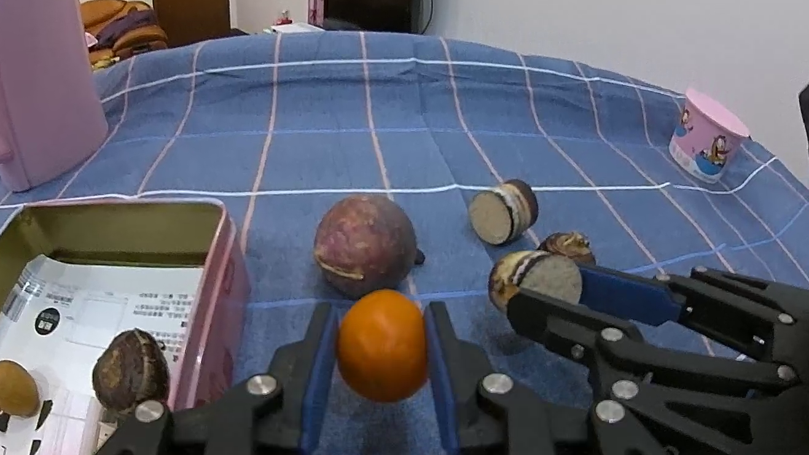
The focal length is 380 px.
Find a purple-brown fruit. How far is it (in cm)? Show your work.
Position in the image: (365, 248)
Endpoints: (320, 267), (410, 222)
Size in pixels = sqrt((410 - 320)**2 + (267 - 222)**2) = 101 px
Actual size ~ 4.5 cm
Distance from the camera = focal length * actual size / size in pixels = 380 * 4.5 / 101 = 16.9 cm
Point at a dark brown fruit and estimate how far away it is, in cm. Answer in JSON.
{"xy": [566, 243], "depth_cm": 19.3}
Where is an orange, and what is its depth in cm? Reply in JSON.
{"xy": [382, 357], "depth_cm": 11.0}
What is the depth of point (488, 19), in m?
1.296
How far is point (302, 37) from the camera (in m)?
0.360
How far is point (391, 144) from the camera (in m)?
0.305
